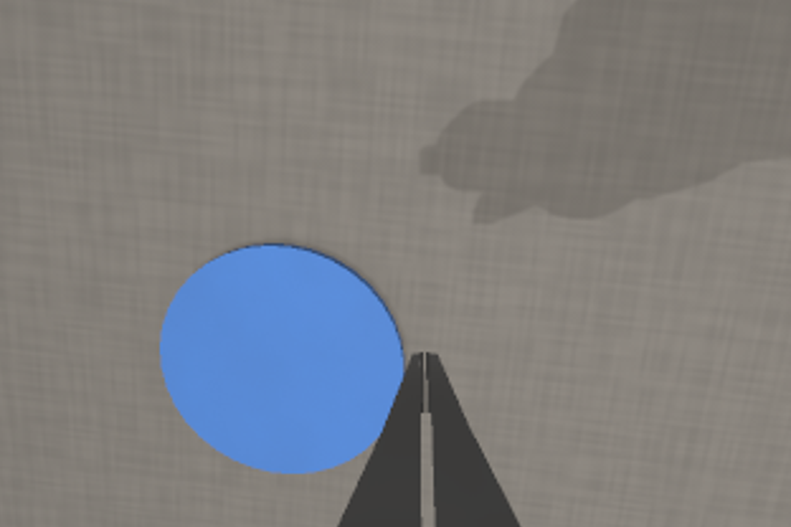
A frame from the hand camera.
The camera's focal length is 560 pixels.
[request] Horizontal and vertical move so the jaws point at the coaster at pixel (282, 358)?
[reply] left 6cm / down 4cm
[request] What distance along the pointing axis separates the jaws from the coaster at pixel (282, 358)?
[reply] 6cm
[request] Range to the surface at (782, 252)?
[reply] 21cm
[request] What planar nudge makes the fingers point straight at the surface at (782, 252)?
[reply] right 14cm / up 1cm
